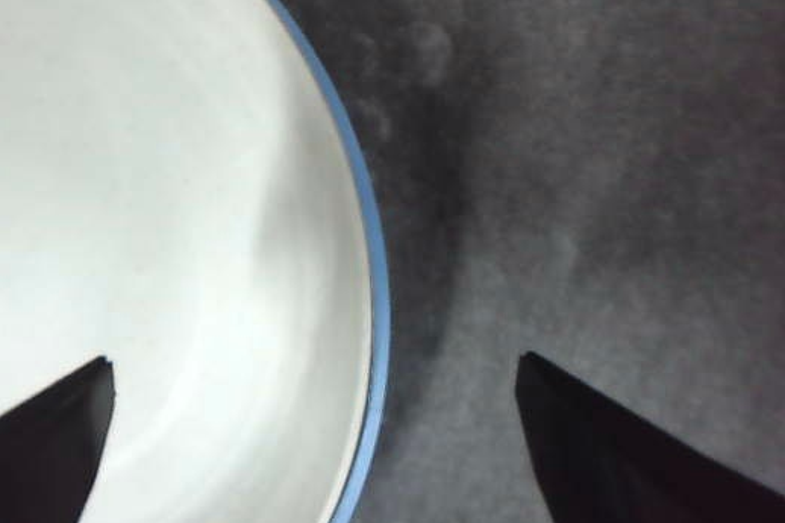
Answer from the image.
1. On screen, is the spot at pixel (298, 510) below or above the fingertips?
below
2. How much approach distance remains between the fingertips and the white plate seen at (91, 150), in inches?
2.6 inches
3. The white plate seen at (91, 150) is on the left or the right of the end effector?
left
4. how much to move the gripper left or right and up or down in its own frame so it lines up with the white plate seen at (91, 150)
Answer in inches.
left 2.3 inches, then up 0.9 inches
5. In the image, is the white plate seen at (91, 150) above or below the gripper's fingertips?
above
